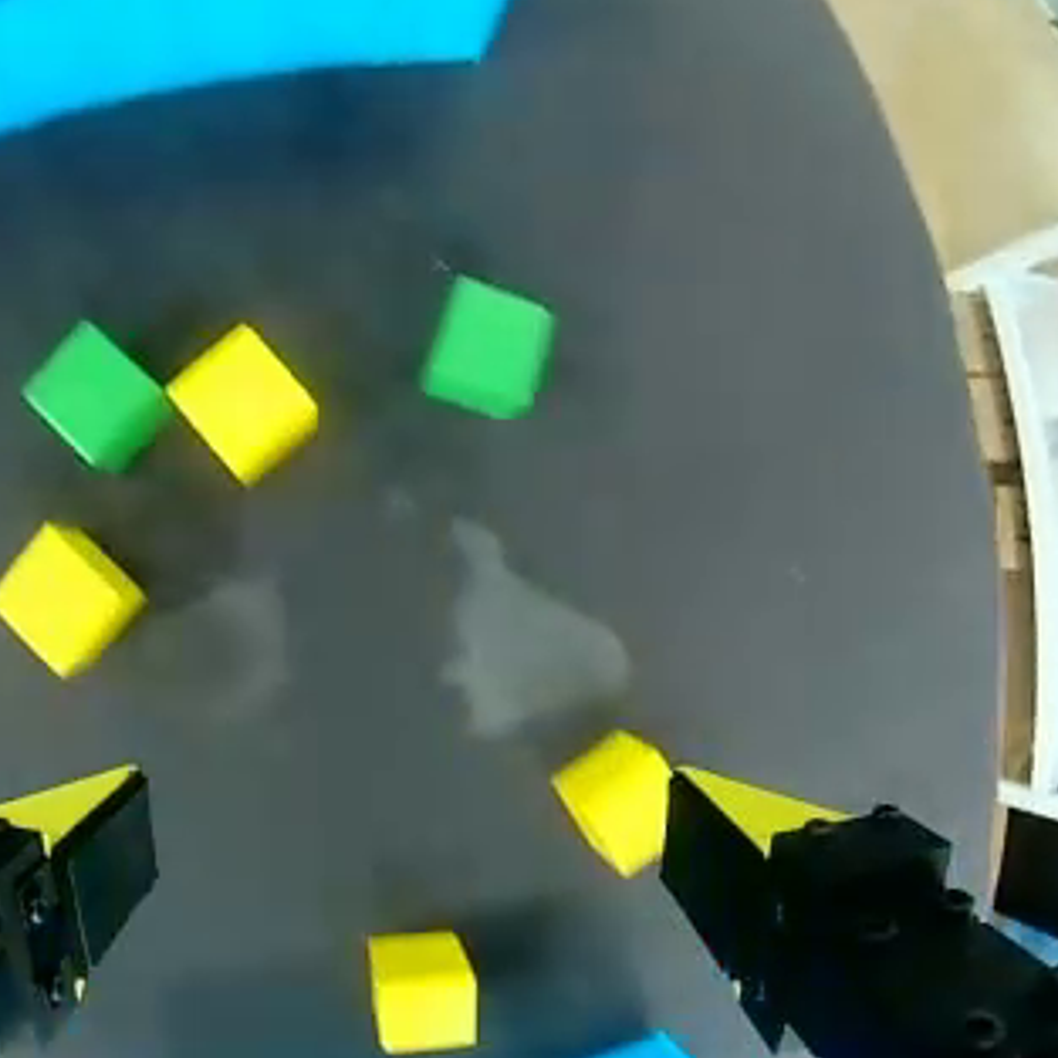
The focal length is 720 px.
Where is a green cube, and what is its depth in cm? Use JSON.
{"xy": [491, 343], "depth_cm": 20.1}
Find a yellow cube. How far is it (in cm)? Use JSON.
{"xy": [62, 596], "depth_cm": 17.7}
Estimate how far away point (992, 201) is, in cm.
117.1
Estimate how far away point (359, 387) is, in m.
0.221
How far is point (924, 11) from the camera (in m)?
1.183
